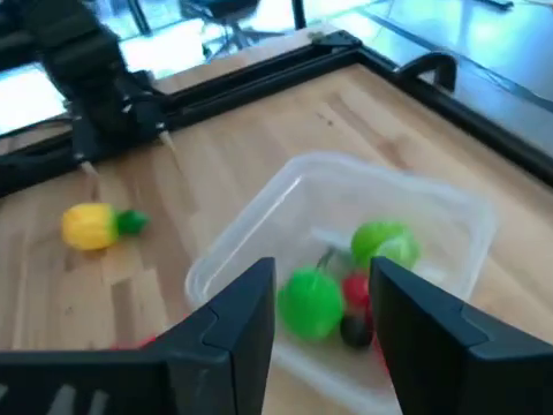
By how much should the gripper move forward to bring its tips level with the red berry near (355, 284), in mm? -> 152 mm.
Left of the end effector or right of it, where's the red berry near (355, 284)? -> Right.
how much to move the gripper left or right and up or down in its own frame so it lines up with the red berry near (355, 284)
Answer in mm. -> Right: 39 mm, down: 99 mm.
